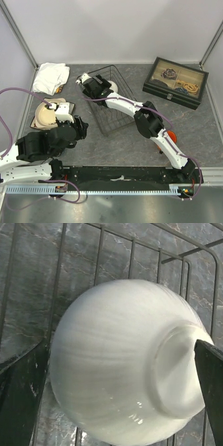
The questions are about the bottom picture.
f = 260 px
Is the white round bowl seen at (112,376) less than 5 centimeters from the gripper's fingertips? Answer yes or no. yes
